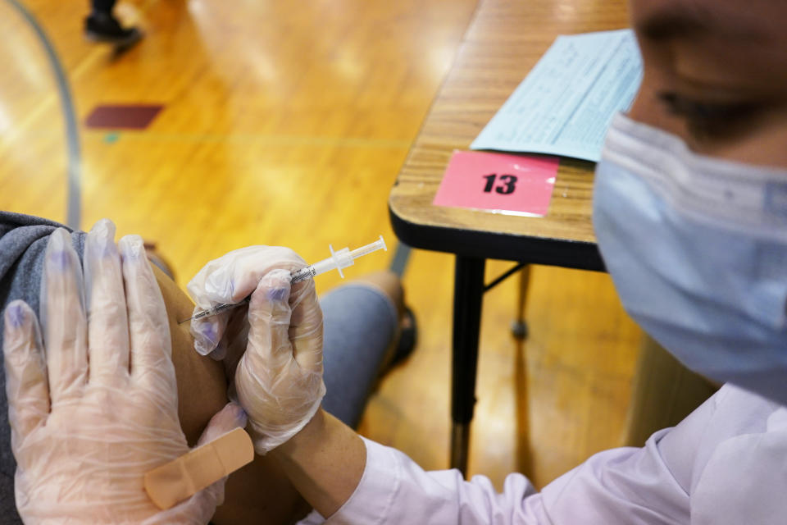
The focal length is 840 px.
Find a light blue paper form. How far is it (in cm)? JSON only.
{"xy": [569, 97], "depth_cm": 98.0}
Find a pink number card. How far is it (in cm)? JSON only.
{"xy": [498, 182], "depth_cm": 88.4}
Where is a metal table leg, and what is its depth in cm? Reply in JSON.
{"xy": [464, 353], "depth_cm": 101.4}
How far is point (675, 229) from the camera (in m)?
0.577
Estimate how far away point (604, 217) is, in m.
0.623
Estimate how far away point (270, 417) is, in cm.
76.2
